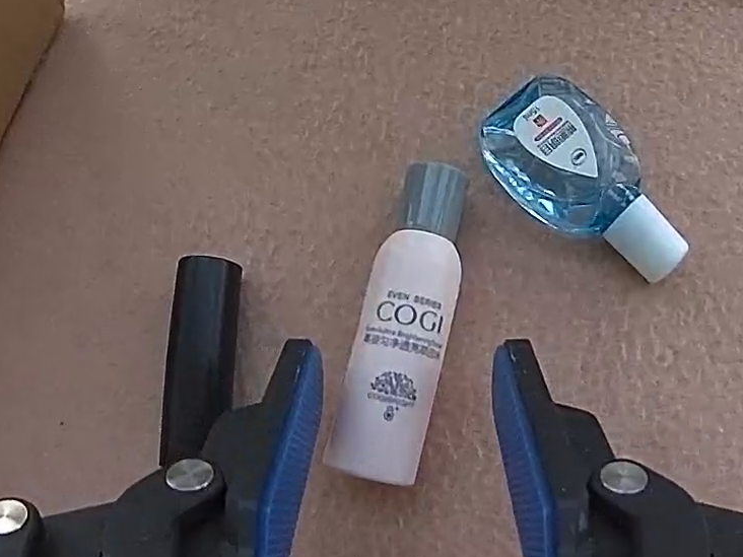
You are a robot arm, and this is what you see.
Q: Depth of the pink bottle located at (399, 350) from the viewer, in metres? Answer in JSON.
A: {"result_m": 0.125}
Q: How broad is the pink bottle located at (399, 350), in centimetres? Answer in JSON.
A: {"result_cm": 1.9}
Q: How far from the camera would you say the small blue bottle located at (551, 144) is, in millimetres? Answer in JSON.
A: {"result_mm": 139}
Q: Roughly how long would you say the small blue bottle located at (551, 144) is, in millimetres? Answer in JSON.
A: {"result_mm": 55}
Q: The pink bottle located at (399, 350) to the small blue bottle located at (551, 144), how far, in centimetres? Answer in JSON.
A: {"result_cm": 5.7}
